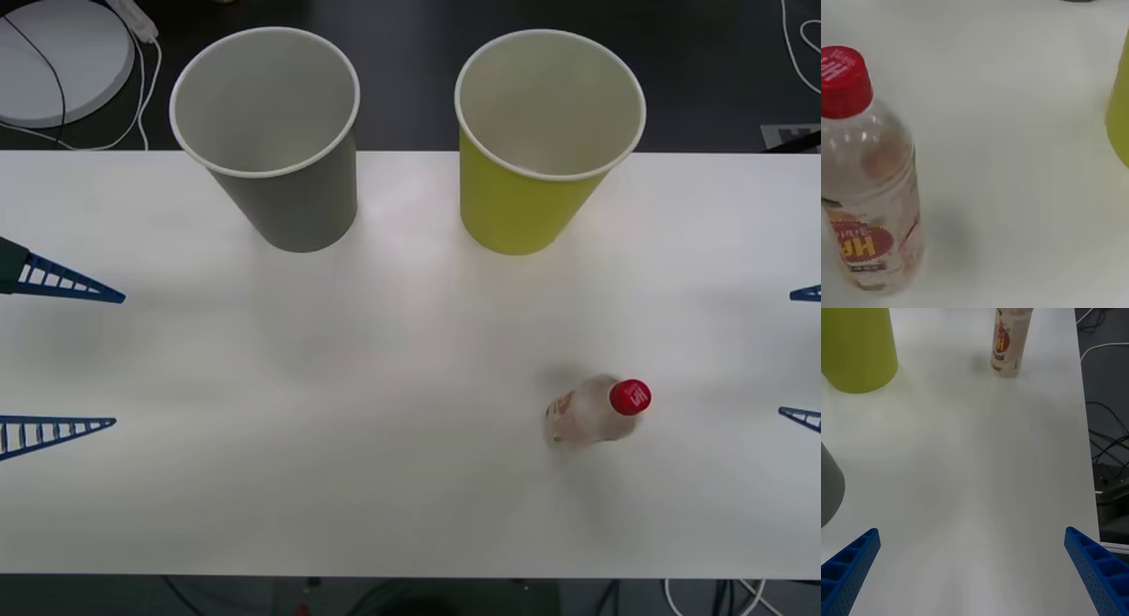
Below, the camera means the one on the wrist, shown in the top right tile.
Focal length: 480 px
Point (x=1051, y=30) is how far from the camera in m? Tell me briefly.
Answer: Depth: 0.583 meters.
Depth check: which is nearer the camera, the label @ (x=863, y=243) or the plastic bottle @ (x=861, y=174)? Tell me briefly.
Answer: Closer: the plastic bottle
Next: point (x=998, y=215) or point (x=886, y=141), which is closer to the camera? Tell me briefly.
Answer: Looks like point (x=886, y=141).
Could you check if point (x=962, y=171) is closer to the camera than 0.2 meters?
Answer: Nope.
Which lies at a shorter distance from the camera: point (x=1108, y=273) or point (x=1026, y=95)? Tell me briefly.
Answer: Point (x=1108, y=273).
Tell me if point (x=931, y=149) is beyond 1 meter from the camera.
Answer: Nope.
